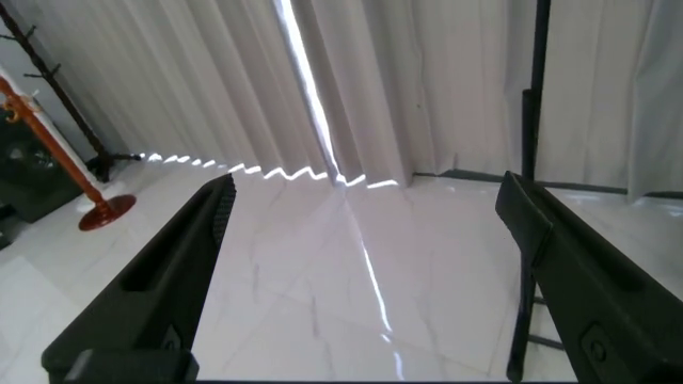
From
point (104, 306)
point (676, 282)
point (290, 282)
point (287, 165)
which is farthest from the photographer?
point (287, 165)

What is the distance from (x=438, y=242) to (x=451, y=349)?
0.465 m

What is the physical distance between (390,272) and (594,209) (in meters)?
0.837

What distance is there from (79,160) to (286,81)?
187.4 cm

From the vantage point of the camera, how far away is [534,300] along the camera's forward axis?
3.568ft

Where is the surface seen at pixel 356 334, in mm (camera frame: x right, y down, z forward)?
(61, 480, 1183)

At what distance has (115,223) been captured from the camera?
227.0 cm

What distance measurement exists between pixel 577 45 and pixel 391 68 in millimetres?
685

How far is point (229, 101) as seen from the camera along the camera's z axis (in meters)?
2.060

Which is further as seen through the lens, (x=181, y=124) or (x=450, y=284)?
(x=181, y=124)

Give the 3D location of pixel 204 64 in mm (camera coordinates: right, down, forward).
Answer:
(-773, -748, 1965)

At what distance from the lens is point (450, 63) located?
4.711 feet

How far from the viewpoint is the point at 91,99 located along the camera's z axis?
2940mm

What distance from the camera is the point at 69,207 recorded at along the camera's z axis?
2687 millimetres

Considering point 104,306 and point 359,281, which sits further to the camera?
point 359,281

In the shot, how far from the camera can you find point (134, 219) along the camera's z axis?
224.1cm

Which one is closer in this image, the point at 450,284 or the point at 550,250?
the point at 550,250

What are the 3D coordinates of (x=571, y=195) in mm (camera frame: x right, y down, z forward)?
(966, 4, 1424)

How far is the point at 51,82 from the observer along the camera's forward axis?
9.249 feet

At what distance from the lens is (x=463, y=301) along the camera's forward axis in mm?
1175

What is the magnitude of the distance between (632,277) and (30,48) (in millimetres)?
3788

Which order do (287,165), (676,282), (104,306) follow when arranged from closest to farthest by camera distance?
(104,306)
(676,282)
(287,165)

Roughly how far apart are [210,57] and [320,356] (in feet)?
5.407
